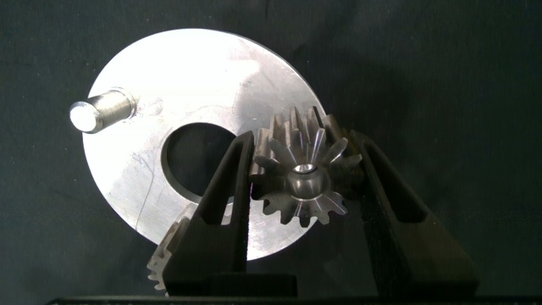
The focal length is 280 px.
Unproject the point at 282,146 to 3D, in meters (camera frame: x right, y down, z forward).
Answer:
(0.003, -0.002, 0.096)

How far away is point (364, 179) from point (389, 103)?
0.185 ft

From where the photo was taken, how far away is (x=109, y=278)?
200 mm

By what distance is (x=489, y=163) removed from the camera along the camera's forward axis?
0.14m

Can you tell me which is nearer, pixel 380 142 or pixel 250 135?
pixel 250 135

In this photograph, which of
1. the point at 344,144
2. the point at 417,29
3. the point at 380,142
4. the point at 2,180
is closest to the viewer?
the point at 344,144

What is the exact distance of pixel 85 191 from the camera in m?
0.17

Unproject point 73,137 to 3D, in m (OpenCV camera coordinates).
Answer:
(-0.115, -0.009, 0.156)

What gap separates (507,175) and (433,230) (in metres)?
0.11

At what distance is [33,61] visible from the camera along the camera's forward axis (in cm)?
14.0

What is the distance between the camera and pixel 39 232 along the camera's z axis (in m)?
0.19

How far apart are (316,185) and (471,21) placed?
101 mm

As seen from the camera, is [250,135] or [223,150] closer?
[250,135]

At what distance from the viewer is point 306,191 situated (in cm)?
9.8

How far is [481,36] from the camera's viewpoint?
0.395ft

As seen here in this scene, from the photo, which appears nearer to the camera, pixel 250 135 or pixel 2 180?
pixel 250 135

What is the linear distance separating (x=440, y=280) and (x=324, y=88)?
9.5cm

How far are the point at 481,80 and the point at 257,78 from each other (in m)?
0.10

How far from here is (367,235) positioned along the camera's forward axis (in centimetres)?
9.5

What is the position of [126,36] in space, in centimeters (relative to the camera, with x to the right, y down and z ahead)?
(-7.2, -5.6, 13.2)

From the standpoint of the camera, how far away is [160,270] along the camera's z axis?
5.66 inches

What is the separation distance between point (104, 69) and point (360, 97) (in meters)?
0.13

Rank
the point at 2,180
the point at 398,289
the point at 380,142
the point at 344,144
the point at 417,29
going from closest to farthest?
the point at 398,289
the point at 344,144
the point at 417,29
the point at 380,142
the point at 2,180
